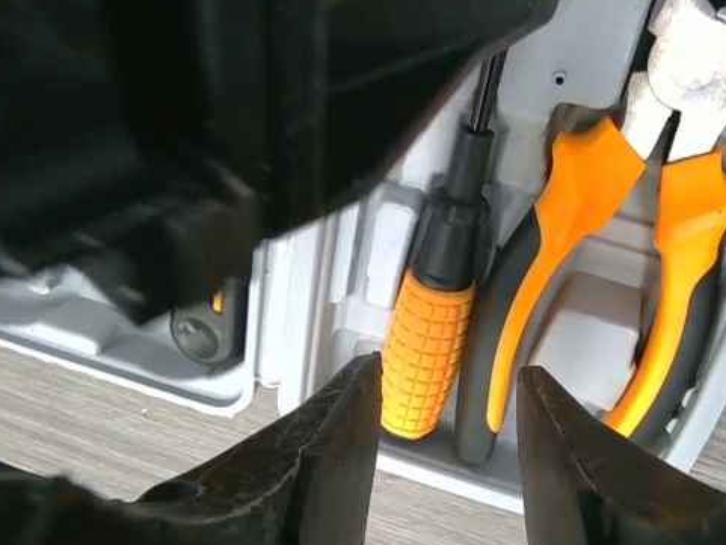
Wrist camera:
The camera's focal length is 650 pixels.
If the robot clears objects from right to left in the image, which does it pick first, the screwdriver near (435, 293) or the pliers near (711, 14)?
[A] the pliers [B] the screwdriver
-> [A] the pliers
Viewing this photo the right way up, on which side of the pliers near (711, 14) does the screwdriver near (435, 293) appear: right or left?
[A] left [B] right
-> [A] left
